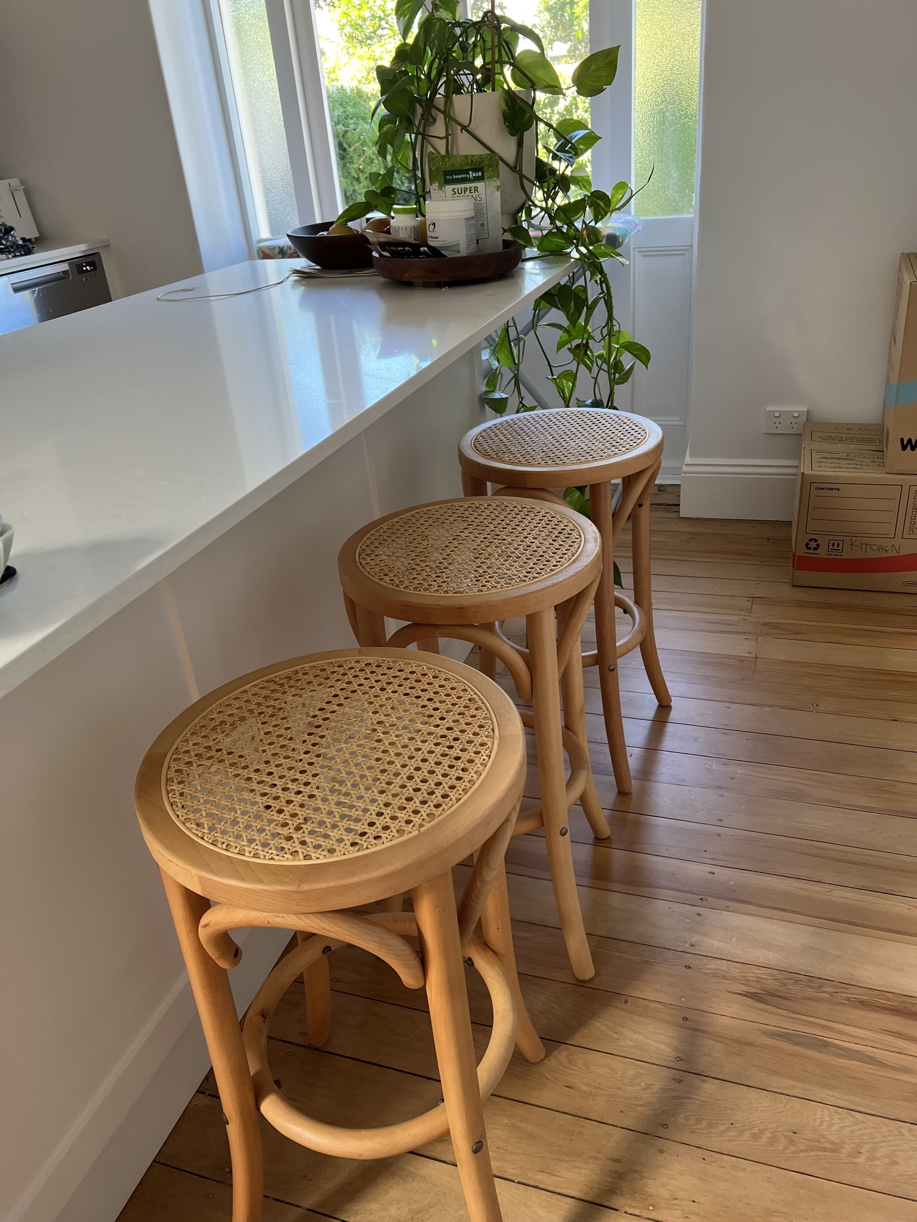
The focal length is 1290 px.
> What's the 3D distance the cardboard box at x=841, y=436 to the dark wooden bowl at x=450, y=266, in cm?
About 136.4 centimetres.
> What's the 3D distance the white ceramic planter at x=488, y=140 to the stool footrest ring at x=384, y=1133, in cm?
About 199.4 centimetres.
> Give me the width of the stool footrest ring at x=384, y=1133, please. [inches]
Looks like 15.3 inches.
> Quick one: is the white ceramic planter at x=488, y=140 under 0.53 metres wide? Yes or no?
yes
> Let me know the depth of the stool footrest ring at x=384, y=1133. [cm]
177.3 centimetres or so.
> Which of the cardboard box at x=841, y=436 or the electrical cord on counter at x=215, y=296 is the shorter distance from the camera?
That would be the electrical cord on counter.
